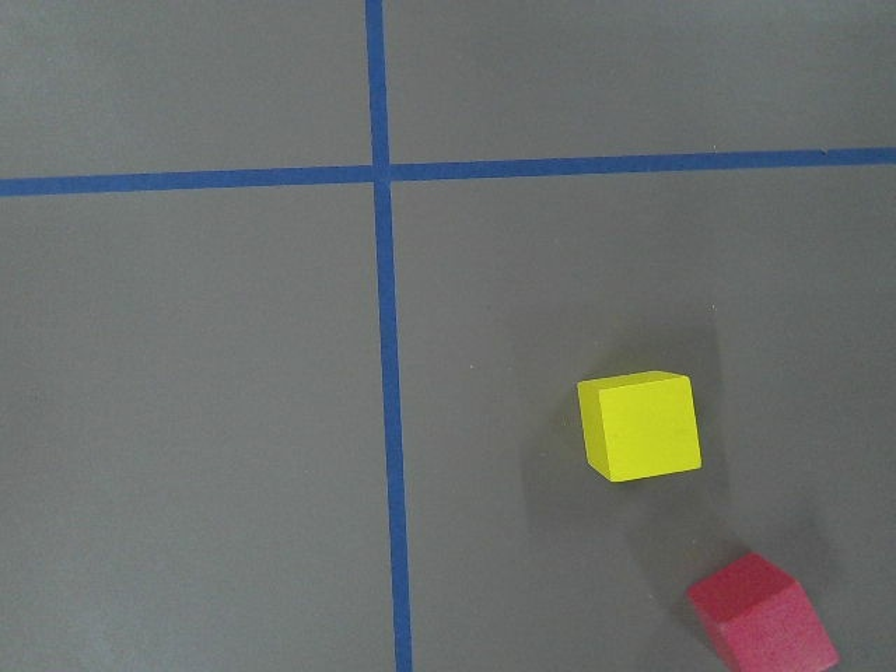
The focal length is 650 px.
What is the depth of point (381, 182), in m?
0.386
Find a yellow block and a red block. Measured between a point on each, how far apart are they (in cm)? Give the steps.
Yellow block: at (639, 423), depth ~ 34.2 cm
Red block: at (763, 626), depth ~ 34.4 cm
Gap across the image ~ 12.7 cm
Depth gap = 34.4 - 34.2 = 0.2 cm
Total distance = sqrt(gap across the image**2 + depth gap**2) = sqrt(12.7**2 + 0.2**2) = 12.7 cm
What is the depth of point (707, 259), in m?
0.393
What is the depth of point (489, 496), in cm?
39.1
